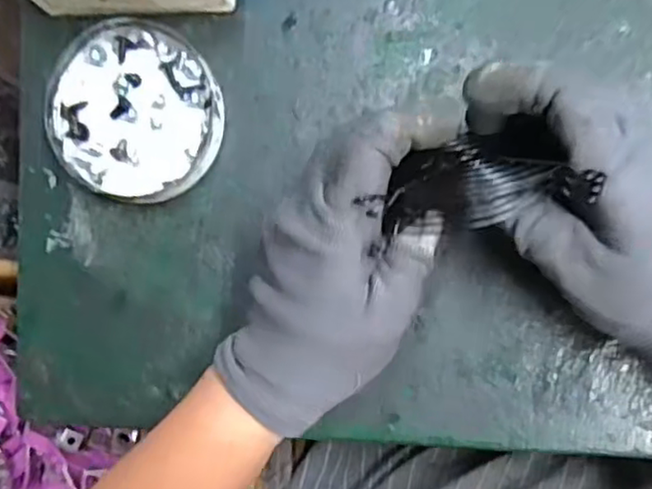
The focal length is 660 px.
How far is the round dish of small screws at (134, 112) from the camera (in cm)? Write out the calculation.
Edge pixels: (134, 19), (135, 204)
Physical span ≈ 9.3 cm
Span in pixels = √((135 - 134)² + (204 - 19)²) = 185 px
Depth = focal length · physical span / span in pixels = 660 · 9.3 / 185 = 33.2 cm
